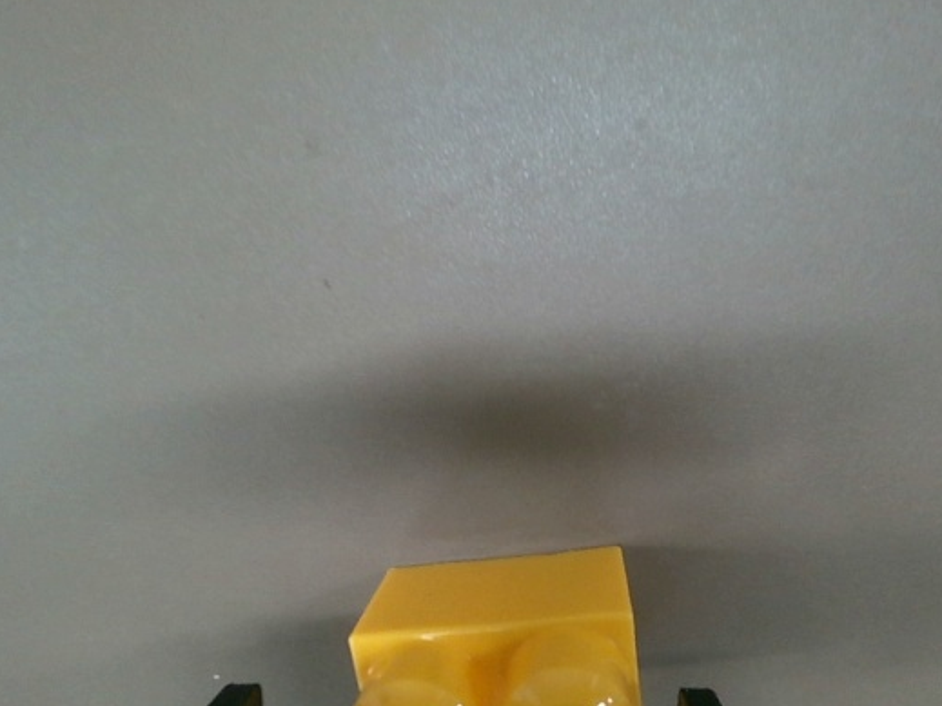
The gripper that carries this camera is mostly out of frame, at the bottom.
For the gripper to line up with the yellow block, what vertical move in the tool frame is needed, in centimeters?
up by 1.6 cm
What's the left-right separation from the fingertips to the yellow block, in centimeters?
right by 0.8 cm
